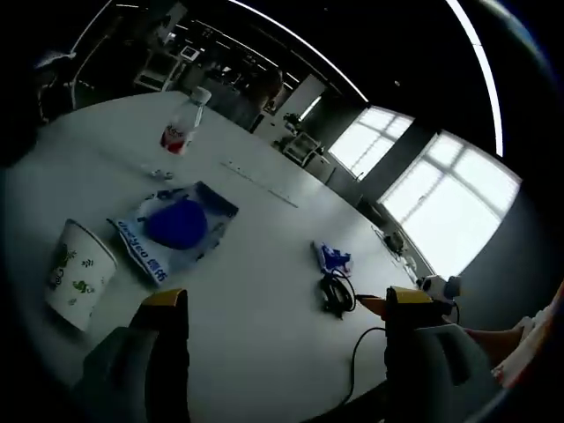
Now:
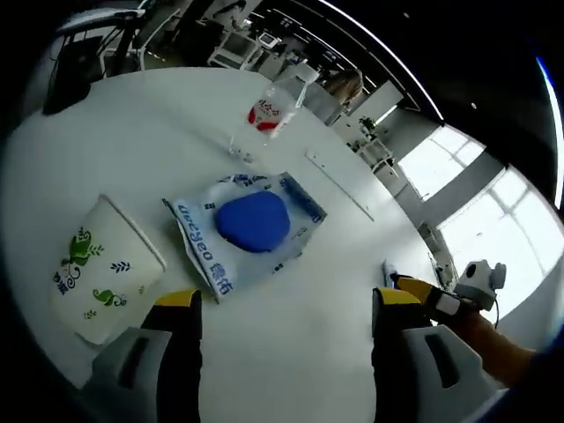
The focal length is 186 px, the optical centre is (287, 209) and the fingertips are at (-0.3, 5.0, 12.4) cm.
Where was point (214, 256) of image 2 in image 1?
[149, 254]
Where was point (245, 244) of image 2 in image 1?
[172, 243]
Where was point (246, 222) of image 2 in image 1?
[171, 227]
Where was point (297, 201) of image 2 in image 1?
[211, 203]
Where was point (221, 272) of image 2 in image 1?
[156, 265]
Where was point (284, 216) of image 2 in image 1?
[201, 217]
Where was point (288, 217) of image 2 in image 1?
[205, 217]
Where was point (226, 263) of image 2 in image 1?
[159, 258]
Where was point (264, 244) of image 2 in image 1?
[188, 241]
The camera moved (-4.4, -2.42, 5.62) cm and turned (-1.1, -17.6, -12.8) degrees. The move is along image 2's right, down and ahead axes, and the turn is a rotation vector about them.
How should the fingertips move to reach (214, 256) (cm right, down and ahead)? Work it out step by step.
Same point in image 1: (149, 254)
Lens distortion: noticeable, but triangulation still works here
Corrected for the turn = (149, 254) rotated by (1.1, 17.6, 12.8) degrees = (218, 223)
Disparity in y = 223 - 256 = -33 px
Pixels from centre = 223 - 209 = 14 px
Depth = (focal length * move down - pixels from centre * move ahead) / disparity = (186 * (-2.42) - 14 * 5.62) / (-33) = (-450.12 - 78.68) / (-33) = -528.8 / (-33) = 16.0 cm
Right of the camera ≈ -6.8 cm
Down from the camera ≈ 4.4 cm
Offset = (right, down, depth) - fingertips = (-6.8, 4.4, 16.0) - (-0.3, 5.0, 12.4) = (-6.5, -0.6, 3.6) cm
Between the fingers? no
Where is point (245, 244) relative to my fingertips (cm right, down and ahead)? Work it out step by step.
Same point in image 1: (172, 243)
Lens distortion: noticeable, but triangulation still works here
Corrected for the turn = (172, 243) rotated by (1.1, 17.6, 12.8) degrees = (236, 218)
Disparity in y = 218 - 244 = -26 px
Pixels from centre = 218 - 209 = 9 px
Depth = (focal length * move down - pixels from centre * move ahead) / disparity = (186 * (-2.42) - 9 * 5.62) / (-26) = (-450.12 - 50.58) / (-26) = -500.7 / (-26) = 19.3 cm
Right of the camera ≈ -4.5 cm
Down from the camera ≈ 3.8 cm
Offset = (right, down, depth) - fingertips = (-4.5, 3.8, 19.3) - (-0.3, 5.0, 12.4) = (-4.2, -1.2, 6.9) cm
Between the fingers? no
